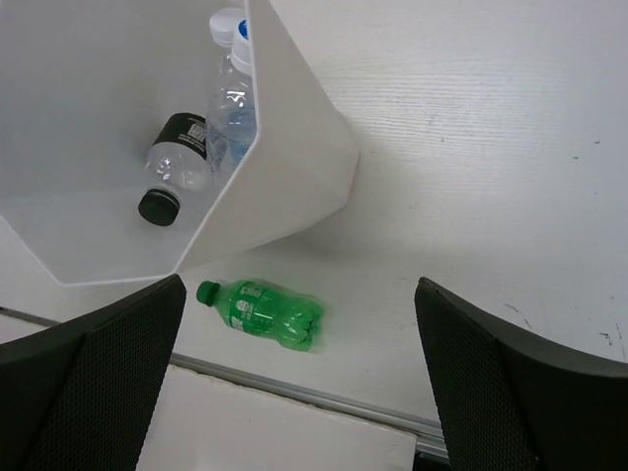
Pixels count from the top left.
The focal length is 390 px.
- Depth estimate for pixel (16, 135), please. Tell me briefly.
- From the lens, pixel (16, 135) is about 0.273 metres away.
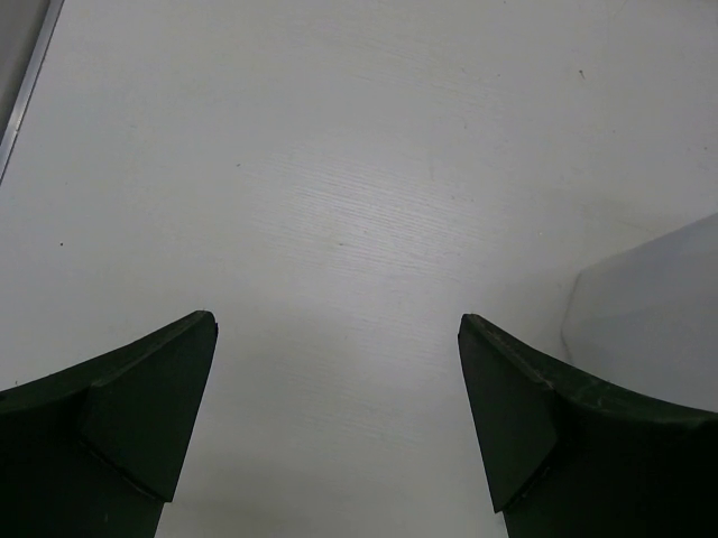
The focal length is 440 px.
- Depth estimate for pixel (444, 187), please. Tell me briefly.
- From the lens, pixel (444, 187) is about 0.419 metres away.
